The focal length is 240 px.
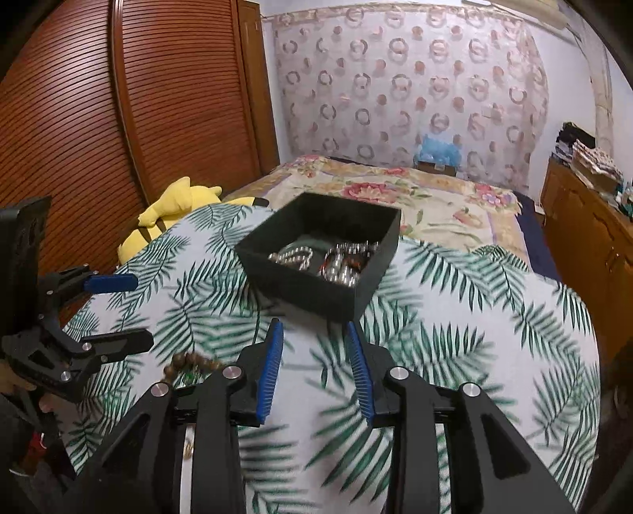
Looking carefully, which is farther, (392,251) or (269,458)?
(392,251)

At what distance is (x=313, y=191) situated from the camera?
1.144 metres

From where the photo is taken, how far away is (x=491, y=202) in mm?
942

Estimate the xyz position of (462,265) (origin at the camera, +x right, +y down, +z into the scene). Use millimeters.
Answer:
(173, -1, 250)

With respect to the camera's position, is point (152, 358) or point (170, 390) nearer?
point (170, 390)

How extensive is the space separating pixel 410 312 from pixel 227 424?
0.197 meters

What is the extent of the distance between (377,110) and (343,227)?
1866mm

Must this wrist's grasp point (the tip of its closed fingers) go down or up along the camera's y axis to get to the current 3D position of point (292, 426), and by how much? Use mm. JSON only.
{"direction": "down", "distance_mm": 80}

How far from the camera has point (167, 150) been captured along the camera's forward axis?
80.3 cm

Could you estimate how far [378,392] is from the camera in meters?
0.072

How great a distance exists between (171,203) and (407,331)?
71.5cm

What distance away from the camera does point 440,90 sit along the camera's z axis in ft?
4.266

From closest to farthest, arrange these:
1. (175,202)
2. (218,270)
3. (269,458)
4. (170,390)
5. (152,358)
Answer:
1. (170,390)
2. (269,458)
3. (152,358)
4. (218,270)
5. (175,202)

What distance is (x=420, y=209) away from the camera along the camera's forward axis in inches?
36.53

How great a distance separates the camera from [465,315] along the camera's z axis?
0.656 feet

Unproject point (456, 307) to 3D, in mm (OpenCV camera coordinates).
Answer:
(139, 40, 209)

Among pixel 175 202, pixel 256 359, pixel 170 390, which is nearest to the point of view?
pixel 170 390

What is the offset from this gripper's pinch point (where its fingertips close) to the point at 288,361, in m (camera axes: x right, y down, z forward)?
(-0.023, 0.043, 0.064)

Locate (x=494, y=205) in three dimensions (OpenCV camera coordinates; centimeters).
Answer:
(87.2, -29.9, 92.4)

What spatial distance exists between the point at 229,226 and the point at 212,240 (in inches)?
1.59

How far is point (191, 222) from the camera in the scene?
1.349 feet

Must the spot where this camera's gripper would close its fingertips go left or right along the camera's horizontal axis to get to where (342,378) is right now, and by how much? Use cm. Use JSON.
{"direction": "right", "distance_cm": 2.0}

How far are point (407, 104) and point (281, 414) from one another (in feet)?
6.771

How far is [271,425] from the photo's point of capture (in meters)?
0.152

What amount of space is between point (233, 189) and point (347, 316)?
3.989 ft

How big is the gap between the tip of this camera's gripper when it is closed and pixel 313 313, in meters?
0.097
